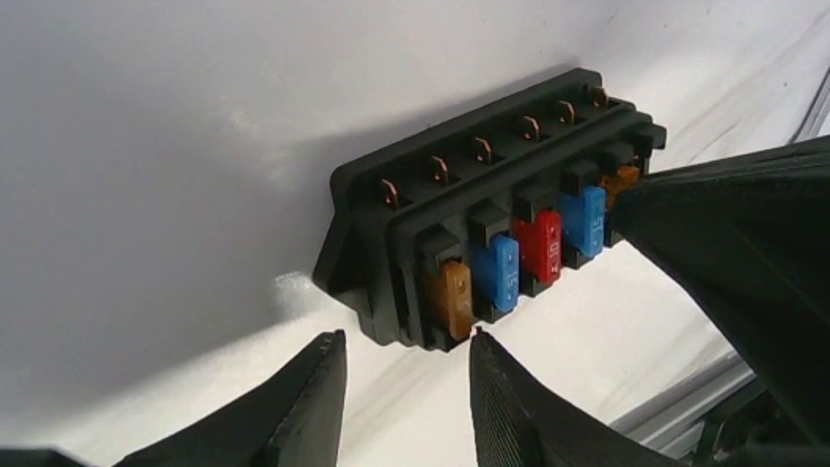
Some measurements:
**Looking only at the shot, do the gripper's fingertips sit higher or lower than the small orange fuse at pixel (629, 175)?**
Lower

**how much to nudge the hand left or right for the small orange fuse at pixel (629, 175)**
Right 6.8cm

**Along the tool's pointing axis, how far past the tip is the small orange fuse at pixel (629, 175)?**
4.7cm

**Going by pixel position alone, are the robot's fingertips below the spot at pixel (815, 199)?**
Yes

